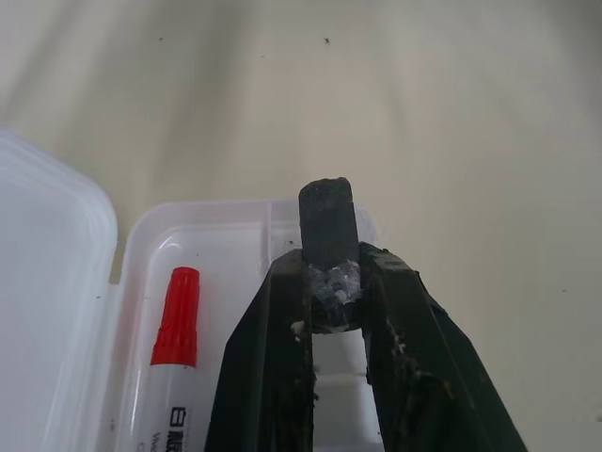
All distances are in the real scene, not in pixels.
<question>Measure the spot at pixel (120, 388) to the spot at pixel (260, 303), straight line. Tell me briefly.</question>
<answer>About 2.6 inches apart.</answer>
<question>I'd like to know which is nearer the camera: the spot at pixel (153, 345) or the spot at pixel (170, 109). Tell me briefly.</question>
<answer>Going with the spot at pixel (153, 345).</answer>
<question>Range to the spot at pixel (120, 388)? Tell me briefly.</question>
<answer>The depth is 4.3 inches.</answer>
